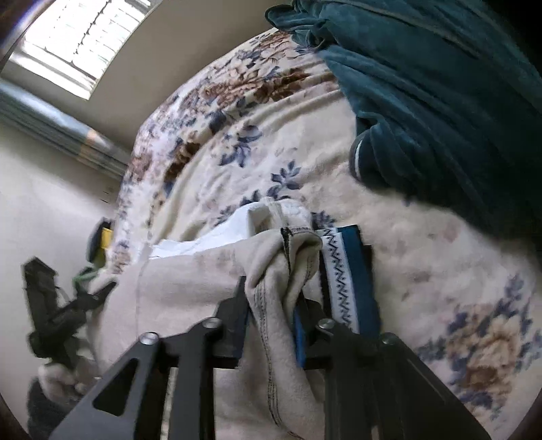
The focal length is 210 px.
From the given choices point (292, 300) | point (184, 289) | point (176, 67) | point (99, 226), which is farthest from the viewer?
point (99, 226)

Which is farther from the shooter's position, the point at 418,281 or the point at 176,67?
the point at 176,67

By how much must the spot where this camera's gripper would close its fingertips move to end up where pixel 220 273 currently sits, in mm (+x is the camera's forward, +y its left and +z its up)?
(2, 34, 6)

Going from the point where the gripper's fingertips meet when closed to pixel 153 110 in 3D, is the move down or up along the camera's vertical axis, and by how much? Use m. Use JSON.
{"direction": "up", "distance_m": 0.838}

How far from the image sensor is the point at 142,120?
1.156 m

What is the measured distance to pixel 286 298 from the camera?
0.097 m

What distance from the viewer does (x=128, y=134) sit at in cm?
125.0

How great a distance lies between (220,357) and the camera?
6.6 cm

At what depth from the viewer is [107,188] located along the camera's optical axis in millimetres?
1466

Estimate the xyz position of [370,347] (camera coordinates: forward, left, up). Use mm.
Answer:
(63, -38, -46)

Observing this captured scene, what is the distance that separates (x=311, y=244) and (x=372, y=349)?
6.3cm

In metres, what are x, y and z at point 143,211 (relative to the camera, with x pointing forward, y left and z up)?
(0.505, 0.356, 0.044)

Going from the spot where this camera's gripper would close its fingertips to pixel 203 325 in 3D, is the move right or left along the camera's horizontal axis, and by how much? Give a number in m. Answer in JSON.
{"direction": "left", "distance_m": 0.030}

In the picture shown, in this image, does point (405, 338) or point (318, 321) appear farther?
point (405, 338)

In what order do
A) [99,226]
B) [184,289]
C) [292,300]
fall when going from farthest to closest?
[99,226] → [184,289] → [292,300]

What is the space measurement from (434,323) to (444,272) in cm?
5.5

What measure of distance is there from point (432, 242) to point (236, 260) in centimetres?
21.4

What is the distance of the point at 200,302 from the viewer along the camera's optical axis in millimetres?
132

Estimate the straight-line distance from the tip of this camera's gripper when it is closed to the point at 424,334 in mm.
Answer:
183

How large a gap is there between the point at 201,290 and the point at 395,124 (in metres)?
0.252

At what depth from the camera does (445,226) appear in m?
0.182

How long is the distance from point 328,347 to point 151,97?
152.2cm

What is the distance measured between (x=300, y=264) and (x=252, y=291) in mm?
28

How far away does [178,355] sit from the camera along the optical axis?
0.065 metres

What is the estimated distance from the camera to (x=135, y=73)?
79.7cm

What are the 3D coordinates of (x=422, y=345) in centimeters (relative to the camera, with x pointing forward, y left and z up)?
(15.2, -16.4, -12.9)

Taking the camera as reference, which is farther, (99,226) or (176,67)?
(99,226)
